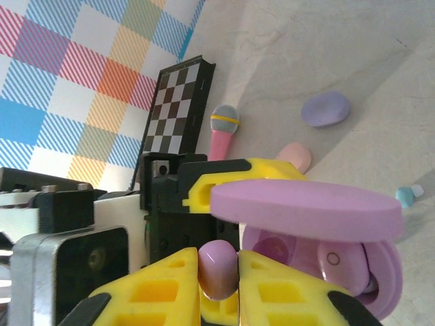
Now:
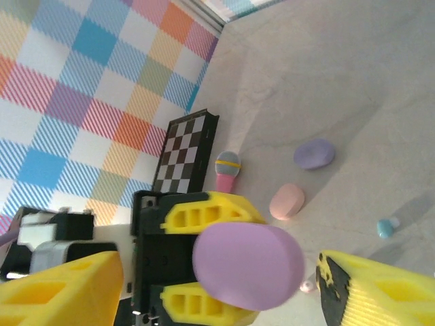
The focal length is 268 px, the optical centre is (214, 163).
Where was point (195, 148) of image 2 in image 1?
[188, 101]
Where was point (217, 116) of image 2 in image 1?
[214, 64]
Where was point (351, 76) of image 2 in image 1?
[377, 13]
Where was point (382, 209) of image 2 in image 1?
[403, 175]
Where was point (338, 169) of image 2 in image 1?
[353, 127]
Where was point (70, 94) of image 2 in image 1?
[42, 34]
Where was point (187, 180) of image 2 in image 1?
[180, 137]
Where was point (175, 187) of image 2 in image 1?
[167, 144]
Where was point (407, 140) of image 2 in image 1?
out of view
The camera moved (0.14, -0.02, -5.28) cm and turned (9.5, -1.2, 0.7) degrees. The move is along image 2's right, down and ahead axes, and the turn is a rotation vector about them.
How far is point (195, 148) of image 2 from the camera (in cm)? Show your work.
Match in image 1: (188, 101)
Lens distortion: small
Corrected for the turn = (188, 101) rotated by (-9.5, 1.2, -0.7) degrees = (194, 147)
Disparity in x = 194 - 195 = -1 px, too small to triangulate
Depth ≈ 62.7 cm
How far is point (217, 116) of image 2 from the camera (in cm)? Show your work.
Match in image 1: (214, 64)
Lens distortion: small
Corrected for the turn = (214, 64) rotated by (-9.5, 1.2, -0.7) degrees = (219, 112)
Disparity in y = 112 - 116 = -4 px, too small to triangulate
Depth ≈ 66.9 cm
